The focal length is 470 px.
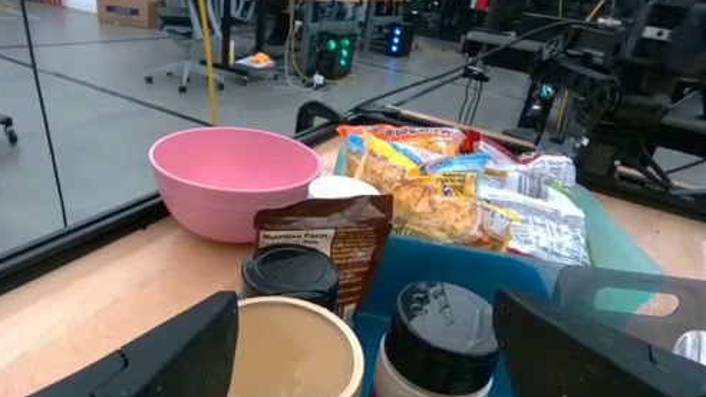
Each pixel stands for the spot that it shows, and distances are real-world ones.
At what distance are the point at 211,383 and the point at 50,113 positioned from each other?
12.256 feet

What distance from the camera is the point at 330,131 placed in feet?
2.338

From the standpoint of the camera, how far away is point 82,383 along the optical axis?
0.060 meters

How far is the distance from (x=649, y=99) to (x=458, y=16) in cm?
540.3

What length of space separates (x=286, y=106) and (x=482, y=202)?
3852 millimetres

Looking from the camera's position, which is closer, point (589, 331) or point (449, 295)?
point (589, 331)

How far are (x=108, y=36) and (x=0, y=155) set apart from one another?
364.6 centimetres

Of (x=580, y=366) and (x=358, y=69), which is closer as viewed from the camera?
(x=580, y=366)

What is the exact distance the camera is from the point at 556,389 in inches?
3.28

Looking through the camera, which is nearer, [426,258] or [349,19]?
[426,258]

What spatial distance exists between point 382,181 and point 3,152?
9.545 feet

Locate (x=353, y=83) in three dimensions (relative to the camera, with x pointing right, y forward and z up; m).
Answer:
(-0.005, 5.052, 1.219)

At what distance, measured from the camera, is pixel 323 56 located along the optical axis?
5.069 metres

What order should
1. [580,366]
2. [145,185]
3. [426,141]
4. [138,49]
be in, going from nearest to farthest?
[580,366], [426,141], [145,185], [138,49]

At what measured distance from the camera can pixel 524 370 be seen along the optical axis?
0.093 metres

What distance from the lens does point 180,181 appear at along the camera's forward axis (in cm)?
34.8

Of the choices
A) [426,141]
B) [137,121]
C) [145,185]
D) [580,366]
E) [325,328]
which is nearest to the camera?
[580,366]

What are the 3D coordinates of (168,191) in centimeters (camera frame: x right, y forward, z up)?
(-14.9, 36.5, 0.6)

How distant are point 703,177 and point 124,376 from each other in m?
1.011

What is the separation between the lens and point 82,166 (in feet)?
8.043

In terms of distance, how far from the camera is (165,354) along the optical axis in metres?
0.069

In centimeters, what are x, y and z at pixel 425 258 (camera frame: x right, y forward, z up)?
(5.1, 33.2, -4.3)

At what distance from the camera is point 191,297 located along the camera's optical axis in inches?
13.30
